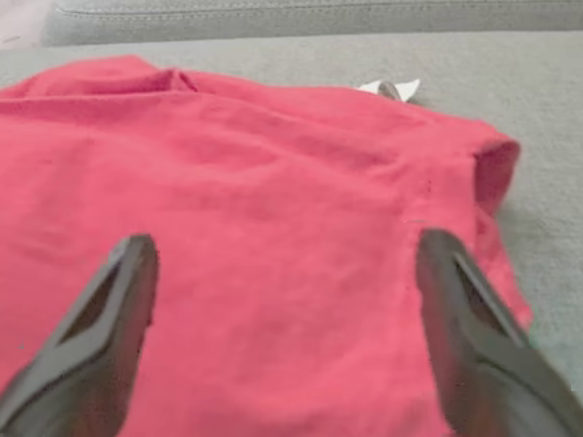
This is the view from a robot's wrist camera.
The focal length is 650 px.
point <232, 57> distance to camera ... 33 cm
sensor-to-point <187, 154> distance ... 18 cm
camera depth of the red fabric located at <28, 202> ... 16 cm
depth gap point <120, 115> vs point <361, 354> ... 6 cm
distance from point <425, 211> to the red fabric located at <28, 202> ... 10 cm
